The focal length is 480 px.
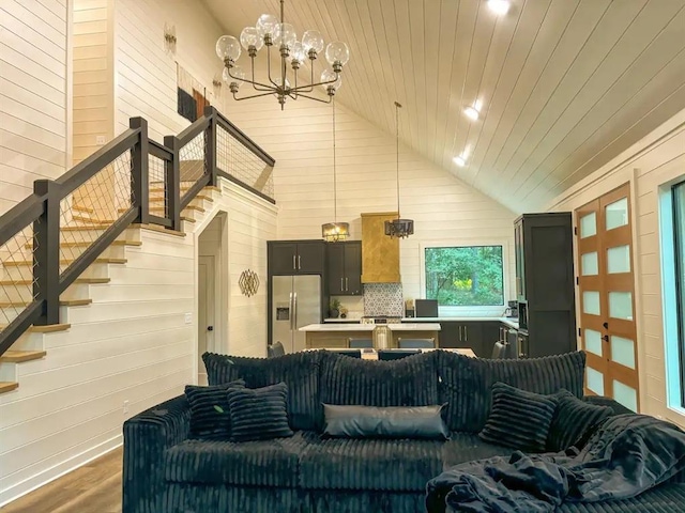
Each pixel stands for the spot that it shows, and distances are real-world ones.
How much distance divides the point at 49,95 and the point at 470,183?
249 inches

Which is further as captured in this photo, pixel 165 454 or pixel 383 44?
pixel 383 44

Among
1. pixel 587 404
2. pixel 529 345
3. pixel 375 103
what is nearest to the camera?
pixel 587 404

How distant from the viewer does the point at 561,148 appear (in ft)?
15.0

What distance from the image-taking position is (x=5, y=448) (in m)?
3.15

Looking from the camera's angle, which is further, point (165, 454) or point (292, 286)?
point (292, 286)

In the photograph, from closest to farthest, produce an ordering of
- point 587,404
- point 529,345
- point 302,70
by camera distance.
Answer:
1. point 587,404
2. point 529,345
3. point 302,70

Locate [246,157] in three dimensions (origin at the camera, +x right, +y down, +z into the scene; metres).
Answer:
(-1.75, -1.81, 8.72)

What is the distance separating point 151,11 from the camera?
671cm

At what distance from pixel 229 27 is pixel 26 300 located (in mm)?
6666

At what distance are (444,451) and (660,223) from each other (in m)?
2.25

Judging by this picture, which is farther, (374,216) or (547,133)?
(374,216)

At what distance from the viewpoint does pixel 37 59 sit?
4785 mm

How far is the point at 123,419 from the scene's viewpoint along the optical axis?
4.38 meters

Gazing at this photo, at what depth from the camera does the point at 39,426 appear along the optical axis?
344 cm

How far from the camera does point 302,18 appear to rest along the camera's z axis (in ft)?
20.0

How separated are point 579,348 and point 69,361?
5286 mm

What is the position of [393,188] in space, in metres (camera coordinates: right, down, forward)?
(0.94, -1.26, 8.84)

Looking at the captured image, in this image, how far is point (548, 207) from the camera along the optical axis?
22.3 ft

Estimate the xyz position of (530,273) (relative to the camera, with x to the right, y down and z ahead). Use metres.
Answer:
(2.28, 0.20, 5.77)

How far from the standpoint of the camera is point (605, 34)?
8.74 feet

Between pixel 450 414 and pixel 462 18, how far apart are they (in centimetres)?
280

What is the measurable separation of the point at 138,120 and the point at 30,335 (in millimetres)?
2209
